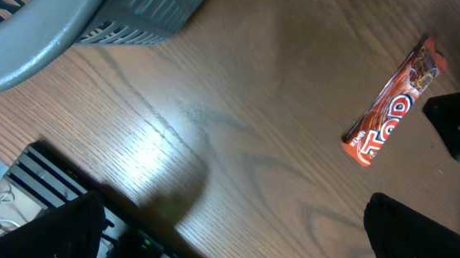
how wide the red-brown chocolate bar is (cm)? -> 4.1 centimetres.
Looking at this picture, how long is the red-brown chocolate bar (cm)? -> 17.5 centimetres.
From where this photo was taken, how far away is the red-brown chocolate bar (cm)? -> 34.6 centimetres.
